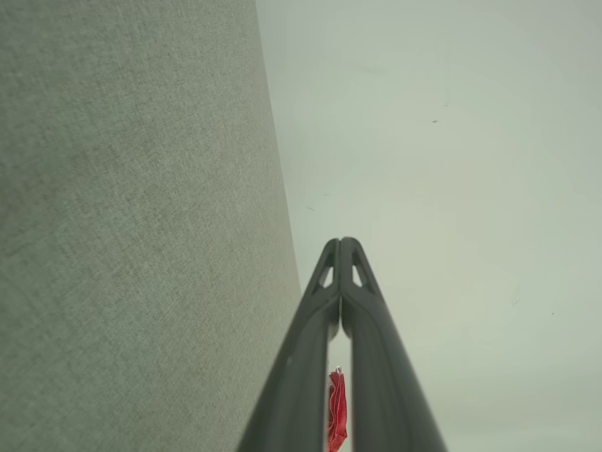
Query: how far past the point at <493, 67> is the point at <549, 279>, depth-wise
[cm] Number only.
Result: 9.9
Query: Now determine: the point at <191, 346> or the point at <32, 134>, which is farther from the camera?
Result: point at <191, 346>
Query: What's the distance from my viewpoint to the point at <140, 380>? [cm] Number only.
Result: 18.8
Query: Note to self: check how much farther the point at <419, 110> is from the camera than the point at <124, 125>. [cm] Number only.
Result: 26.8
